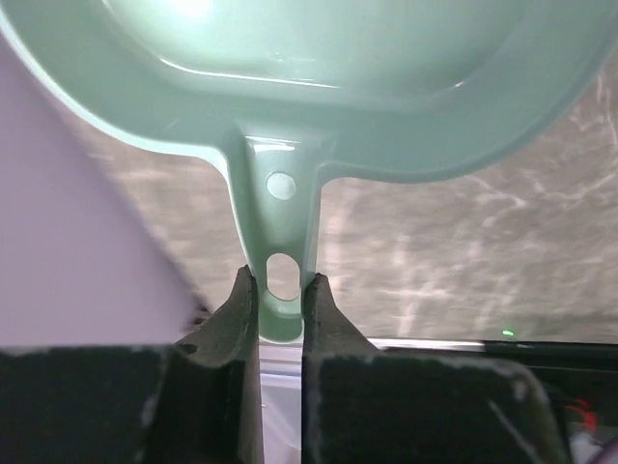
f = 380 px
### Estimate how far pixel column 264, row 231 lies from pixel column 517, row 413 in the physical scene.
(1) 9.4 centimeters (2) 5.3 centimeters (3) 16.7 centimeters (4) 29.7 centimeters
1

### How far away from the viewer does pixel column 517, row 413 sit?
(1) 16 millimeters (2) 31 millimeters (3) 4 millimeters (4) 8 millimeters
2

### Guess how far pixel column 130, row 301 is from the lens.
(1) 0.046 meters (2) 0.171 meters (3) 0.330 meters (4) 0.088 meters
3

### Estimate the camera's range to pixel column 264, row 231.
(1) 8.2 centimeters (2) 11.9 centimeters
2

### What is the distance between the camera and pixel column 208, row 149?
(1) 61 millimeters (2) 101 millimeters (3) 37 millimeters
2

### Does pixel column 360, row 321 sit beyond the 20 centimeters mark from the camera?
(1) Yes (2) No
1

